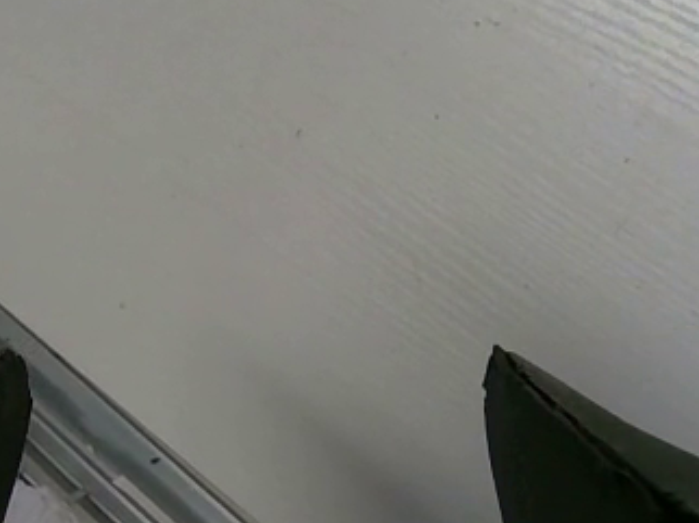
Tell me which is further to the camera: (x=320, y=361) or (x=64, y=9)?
(x=64, y=9)

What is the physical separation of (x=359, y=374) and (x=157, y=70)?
0.140 meters

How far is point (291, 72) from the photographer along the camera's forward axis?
1.003 feet

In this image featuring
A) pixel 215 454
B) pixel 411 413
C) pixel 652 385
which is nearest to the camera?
pixel 652 385

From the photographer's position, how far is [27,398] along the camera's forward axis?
0.146m

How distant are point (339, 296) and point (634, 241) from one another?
10.0cm

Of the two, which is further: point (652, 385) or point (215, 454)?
point (215, 454)

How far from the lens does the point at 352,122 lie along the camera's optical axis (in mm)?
299

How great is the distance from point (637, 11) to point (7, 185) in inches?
10.04

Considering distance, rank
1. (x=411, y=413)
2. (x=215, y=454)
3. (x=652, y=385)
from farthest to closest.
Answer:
(x=215, y=454), (x=411, y=413), (x=652, y=385)

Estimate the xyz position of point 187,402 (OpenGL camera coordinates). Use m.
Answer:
(-0.064, -0.056, -0.332)

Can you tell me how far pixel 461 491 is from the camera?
11.61 inches

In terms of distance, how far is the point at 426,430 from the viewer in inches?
11.72

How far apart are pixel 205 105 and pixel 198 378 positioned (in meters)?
0.105

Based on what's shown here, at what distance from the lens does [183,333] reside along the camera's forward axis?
1.082ft

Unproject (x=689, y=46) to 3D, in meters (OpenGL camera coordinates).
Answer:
(0.101, 0.064, -0.260)

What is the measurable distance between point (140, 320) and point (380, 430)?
107 mm

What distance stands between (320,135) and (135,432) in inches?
5.70

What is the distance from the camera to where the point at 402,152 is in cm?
29.3

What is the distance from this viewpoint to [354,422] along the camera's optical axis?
0.307 m

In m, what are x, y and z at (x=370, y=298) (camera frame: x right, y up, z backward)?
(0.007, -0.013, -0.301)

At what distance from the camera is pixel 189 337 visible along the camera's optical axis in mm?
329

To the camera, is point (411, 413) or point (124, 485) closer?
point (411, 413)
